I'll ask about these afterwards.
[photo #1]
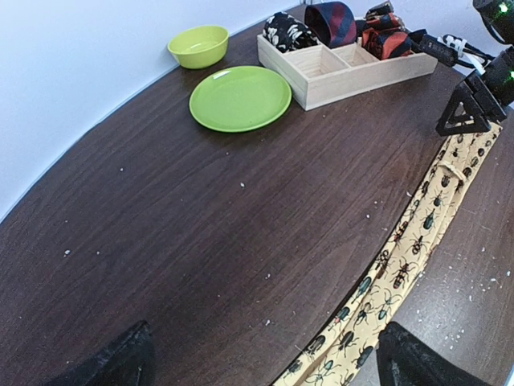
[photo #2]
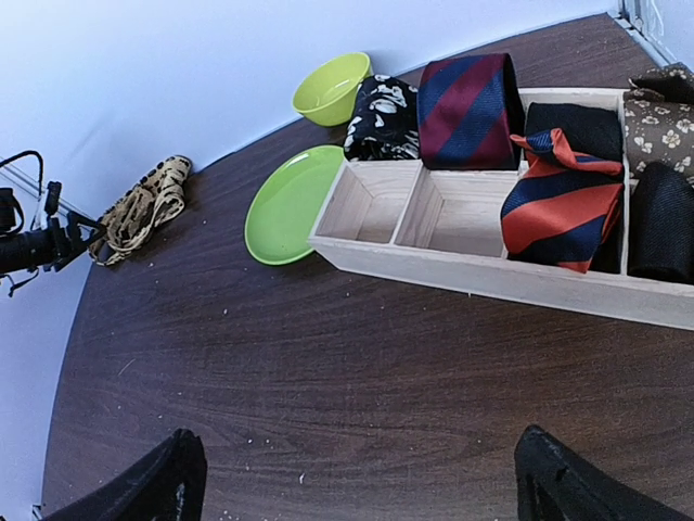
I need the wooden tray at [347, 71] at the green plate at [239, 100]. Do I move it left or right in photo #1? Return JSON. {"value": "left"}
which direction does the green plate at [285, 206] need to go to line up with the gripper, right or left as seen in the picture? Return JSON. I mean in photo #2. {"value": "right"}
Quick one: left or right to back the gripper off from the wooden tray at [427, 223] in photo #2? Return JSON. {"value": "left"}
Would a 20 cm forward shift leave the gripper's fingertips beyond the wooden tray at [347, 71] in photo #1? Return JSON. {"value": false}
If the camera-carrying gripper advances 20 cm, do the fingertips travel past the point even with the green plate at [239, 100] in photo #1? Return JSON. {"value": false}
